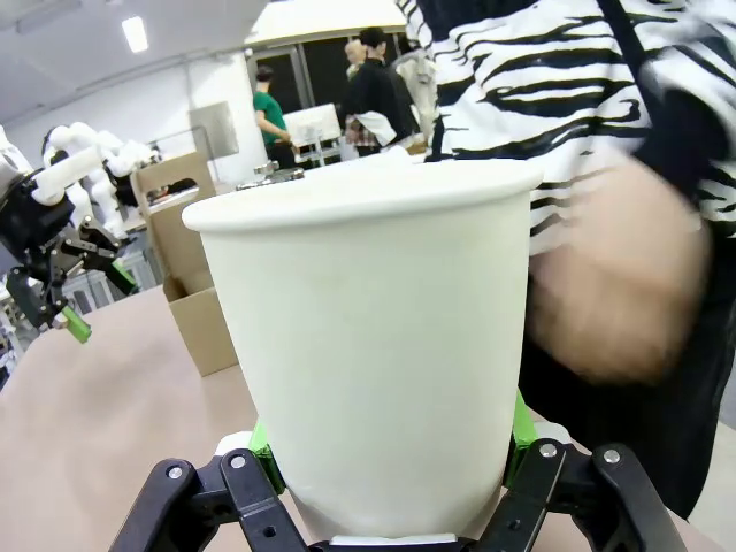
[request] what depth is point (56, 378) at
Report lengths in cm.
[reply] Somewhere near 47.8 centimetres.
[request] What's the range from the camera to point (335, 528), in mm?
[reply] About 99 millimetres from the camera.
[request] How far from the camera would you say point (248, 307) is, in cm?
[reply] Depth: 7.7 centimetres.
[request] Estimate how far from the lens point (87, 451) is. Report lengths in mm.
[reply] The depth is 324 millimetres.
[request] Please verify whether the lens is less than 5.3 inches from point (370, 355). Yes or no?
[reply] yes
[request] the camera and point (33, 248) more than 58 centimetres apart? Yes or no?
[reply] no
